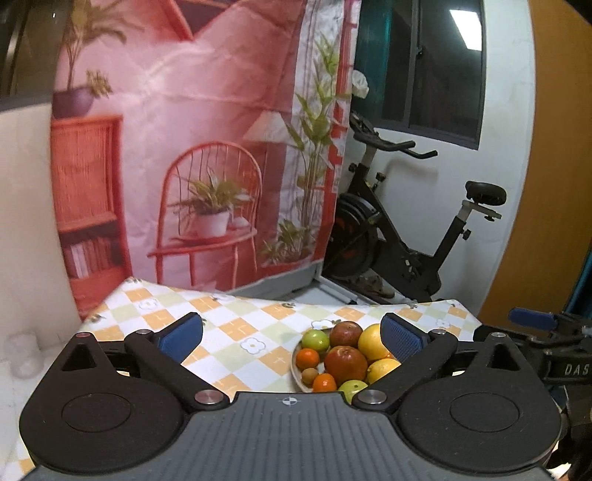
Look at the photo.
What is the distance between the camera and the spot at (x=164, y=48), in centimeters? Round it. Around 57 centimeters.
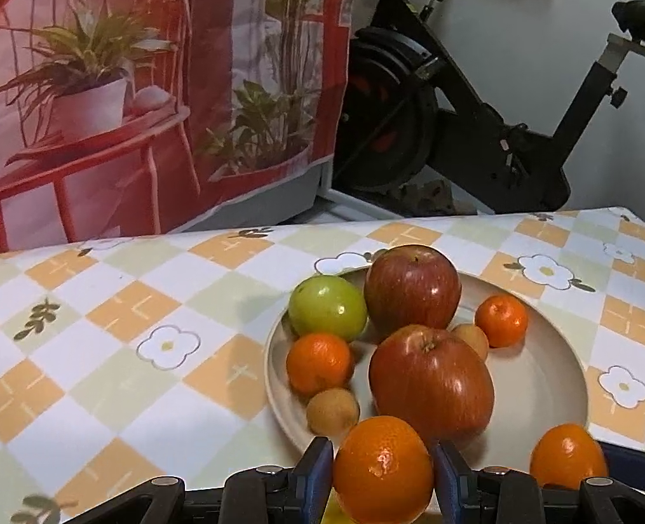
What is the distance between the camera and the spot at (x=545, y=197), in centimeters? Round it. Around 114 centimeters.
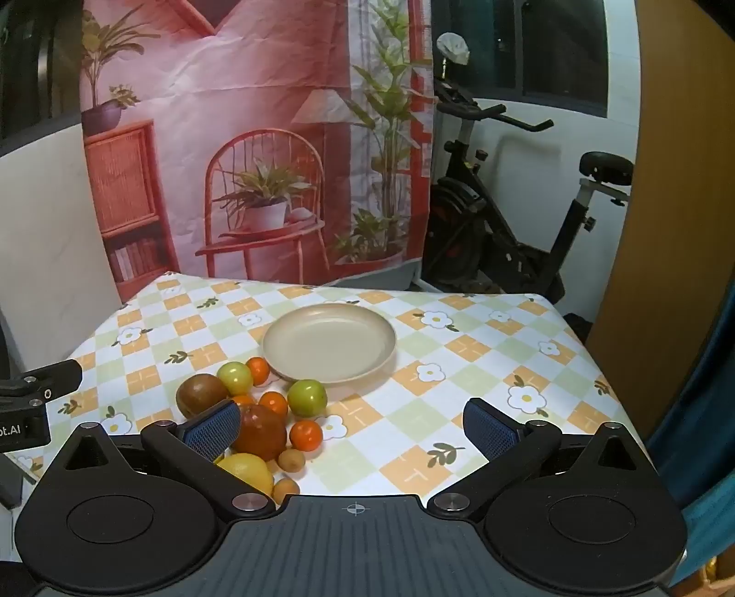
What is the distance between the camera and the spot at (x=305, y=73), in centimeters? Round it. Around 87 centimeters.
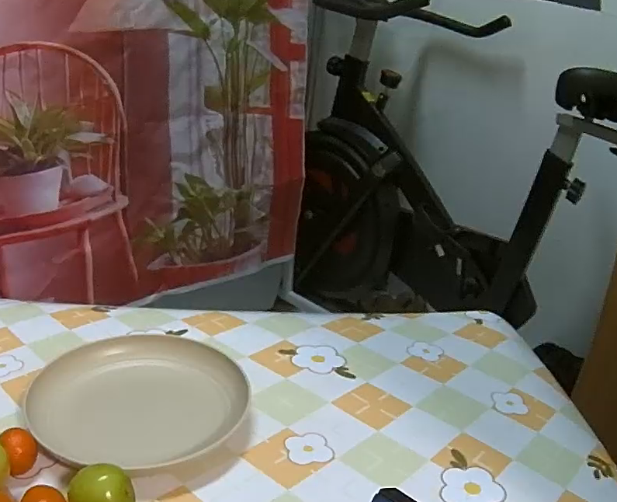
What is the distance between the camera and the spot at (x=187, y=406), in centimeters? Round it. Around 48 centimeters.
